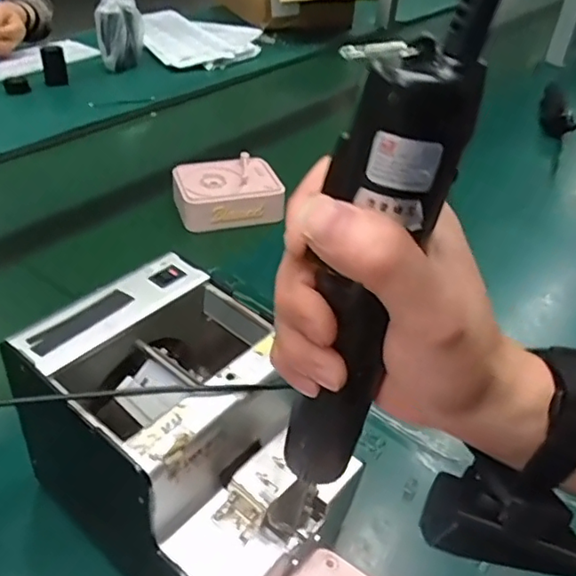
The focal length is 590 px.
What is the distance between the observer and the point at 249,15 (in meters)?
1.447

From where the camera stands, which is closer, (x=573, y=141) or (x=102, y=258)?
(x=102, y=258)

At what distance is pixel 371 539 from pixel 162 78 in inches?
37.56

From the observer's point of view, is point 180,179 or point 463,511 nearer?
point 463,511

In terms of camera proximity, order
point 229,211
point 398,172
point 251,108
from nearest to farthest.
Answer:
point 398,172, point 229,211, point 251,108

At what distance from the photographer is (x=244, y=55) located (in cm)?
117.9

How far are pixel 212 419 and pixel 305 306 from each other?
10.8 cm

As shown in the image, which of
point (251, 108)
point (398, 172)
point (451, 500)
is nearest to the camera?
point (398, 172)

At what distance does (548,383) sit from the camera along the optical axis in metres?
0.239

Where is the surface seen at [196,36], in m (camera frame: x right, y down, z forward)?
(-0.195, -0.540, 1.257)

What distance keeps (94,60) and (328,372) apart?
3.556 feet

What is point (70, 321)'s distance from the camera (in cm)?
33.9

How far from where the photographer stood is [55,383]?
308 mm

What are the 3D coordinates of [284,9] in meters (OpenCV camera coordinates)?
(-0.007, -0.630, 1.325)

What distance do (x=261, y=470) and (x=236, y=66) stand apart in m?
1.000

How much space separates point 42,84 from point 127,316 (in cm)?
84.8

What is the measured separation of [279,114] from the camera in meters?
1.102

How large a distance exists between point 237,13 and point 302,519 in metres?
1.466

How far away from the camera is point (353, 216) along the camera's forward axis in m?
0.189

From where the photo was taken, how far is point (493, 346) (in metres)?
0.218

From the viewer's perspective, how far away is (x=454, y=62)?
6.82 inches

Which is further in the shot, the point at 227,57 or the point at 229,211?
the point at 227,57

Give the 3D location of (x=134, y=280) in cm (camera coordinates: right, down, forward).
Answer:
(-9.7, -0.5, 36.9)
